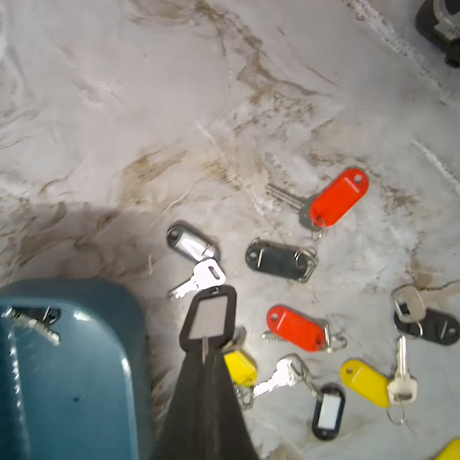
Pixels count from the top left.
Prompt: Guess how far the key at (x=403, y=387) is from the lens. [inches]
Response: About 9.0 inches.

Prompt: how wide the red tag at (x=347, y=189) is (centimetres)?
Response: About 2.2 centimetres.

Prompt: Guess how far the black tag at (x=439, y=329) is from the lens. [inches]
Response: About 8.5 inches.

